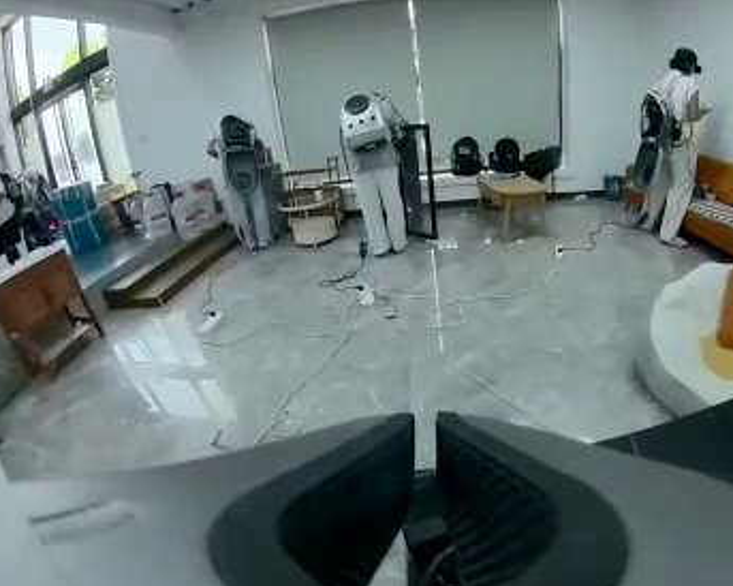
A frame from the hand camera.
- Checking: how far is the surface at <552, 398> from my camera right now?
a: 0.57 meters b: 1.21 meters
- b
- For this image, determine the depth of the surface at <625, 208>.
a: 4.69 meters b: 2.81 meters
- b
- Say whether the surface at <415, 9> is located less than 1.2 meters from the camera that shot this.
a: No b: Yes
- a
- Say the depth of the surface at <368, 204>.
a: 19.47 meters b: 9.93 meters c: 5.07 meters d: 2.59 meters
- d
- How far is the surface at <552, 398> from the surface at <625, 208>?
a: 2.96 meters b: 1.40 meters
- a
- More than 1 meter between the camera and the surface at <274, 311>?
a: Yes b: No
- a
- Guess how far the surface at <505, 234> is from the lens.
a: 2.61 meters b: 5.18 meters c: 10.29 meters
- a
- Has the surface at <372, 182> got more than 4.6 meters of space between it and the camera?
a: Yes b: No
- b
